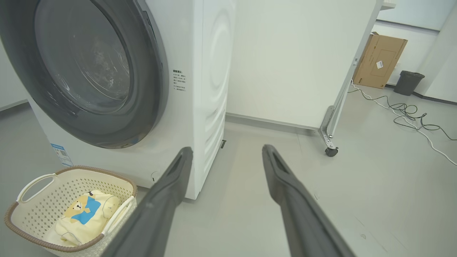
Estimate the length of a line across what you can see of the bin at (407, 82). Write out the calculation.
Actual size ~ 23.9 cm
Opposite edges: (399, 79), (416, 86)
Size in pixels = sqrt((416 - 399)**2 + (86 - 79)**2) = 18 px
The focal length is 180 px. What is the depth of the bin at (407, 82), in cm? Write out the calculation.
Depth = focal length * actual size / size in pixels = 180 * 23.9 / 18 = 239.0 cm
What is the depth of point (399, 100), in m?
2.098
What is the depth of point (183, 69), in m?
0.395
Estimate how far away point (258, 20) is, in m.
0.869
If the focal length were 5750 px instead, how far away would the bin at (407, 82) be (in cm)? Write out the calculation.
Depth = focal length * actual size / size in pixels = 5750 * 23.9 / 18 = 7634.7 cm
